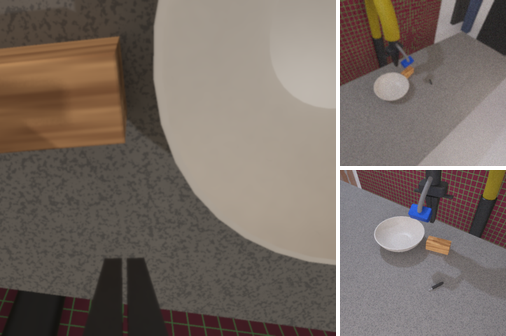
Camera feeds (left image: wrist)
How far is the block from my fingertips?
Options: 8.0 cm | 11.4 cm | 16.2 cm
8.0 cm
